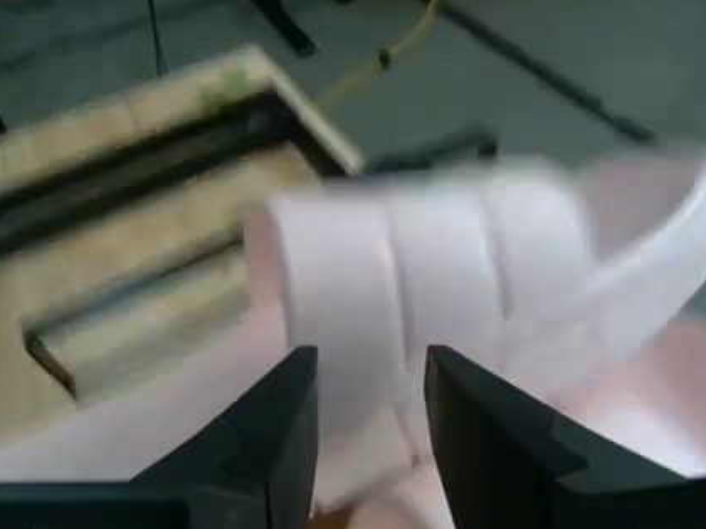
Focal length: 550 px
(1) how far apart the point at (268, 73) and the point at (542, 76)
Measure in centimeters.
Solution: 173.6 cm
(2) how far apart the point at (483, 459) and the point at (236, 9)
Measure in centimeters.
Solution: 283.8 cm
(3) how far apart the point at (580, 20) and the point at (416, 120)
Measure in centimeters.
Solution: 94.8 cm
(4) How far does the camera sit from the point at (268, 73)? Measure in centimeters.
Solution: 61.2 cm
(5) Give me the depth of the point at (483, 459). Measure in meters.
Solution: 0.078 m
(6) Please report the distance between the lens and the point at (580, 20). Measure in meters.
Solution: 2.308 m
